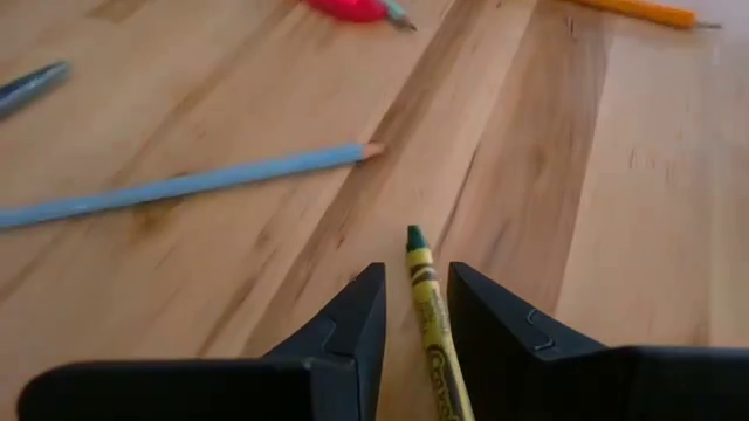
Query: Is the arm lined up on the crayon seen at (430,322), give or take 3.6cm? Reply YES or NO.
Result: YES
